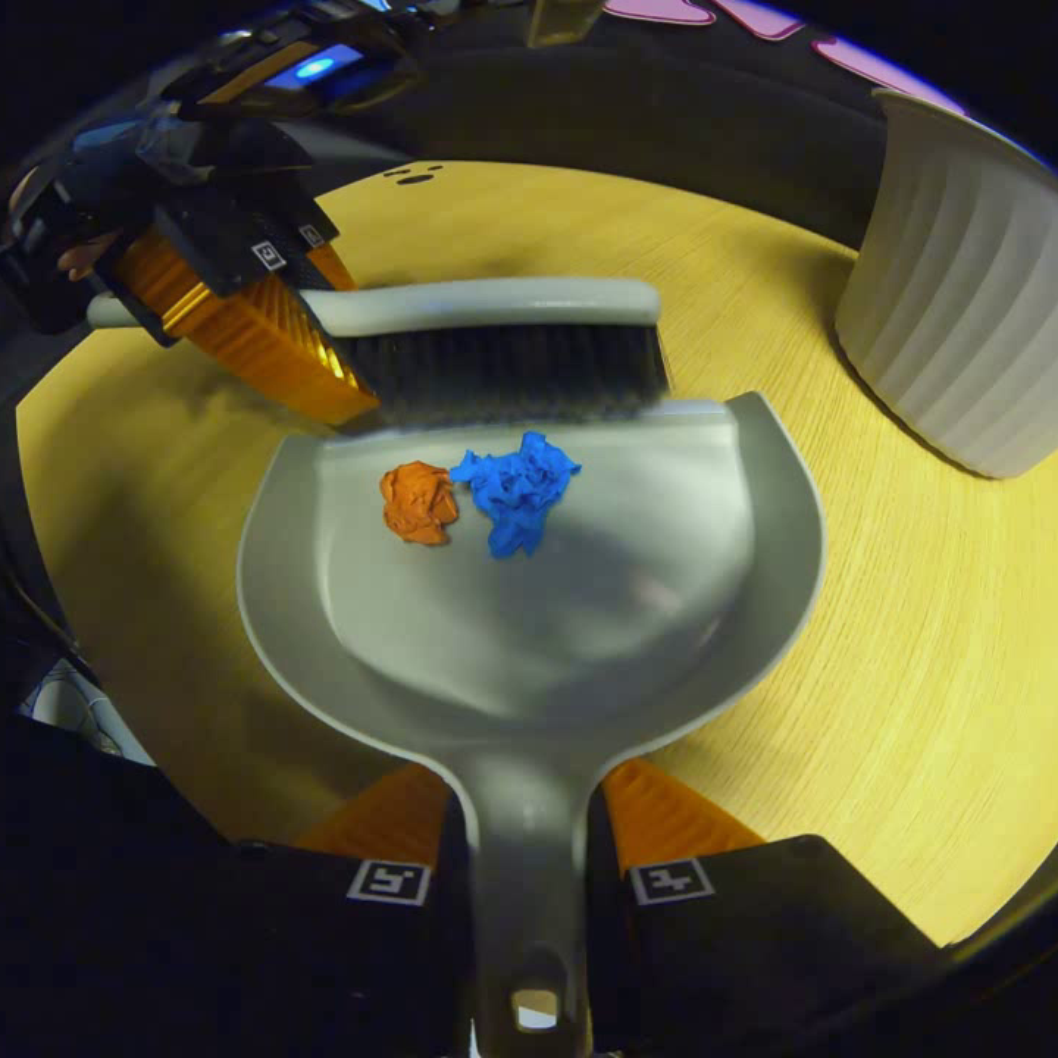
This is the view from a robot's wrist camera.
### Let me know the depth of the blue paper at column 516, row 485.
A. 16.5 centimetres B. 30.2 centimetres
A

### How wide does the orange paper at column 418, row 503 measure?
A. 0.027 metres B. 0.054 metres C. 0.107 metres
A

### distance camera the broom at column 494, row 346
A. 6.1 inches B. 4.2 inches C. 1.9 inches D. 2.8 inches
A

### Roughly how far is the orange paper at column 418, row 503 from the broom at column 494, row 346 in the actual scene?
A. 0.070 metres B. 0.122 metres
A

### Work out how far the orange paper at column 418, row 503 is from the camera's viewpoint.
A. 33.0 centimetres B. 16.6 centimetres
B

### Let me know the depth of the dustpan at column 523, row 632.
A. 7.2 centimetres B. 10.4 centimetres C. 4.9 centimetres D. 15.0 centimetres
D

